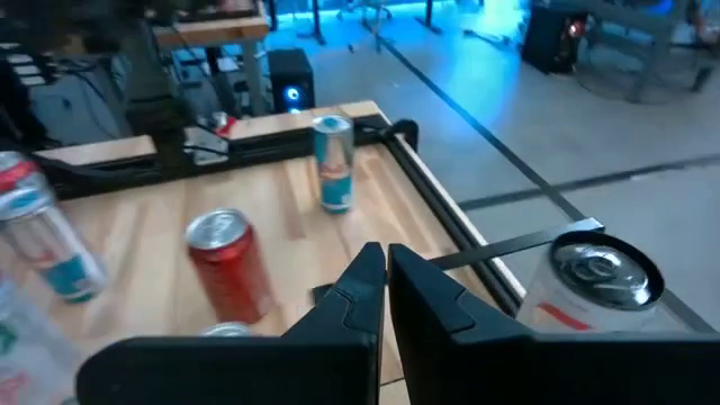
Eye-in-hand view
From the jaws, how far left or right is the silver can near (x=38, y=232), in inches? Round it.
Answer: Probably 13in left.
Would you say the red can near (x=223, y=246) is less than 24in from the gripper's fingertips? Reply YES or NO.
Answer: YES
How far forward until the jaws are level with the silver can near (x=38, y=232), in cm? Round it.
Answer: I'd say 23cm.
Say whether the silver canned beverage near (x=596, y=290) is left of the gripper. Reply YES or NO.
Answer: NO
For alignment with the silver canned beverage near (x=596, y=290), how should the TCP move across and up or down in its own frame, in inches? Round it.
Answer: Go 4in right and 2in down.
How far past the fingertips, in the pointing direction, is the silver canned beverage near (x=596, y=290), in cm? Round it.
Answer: 6cm from the fingertips.
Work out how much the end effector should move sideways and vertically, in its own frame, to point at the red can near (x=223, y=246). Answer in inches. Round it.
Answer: It's 5in left and 4in down in the gripper's frame.
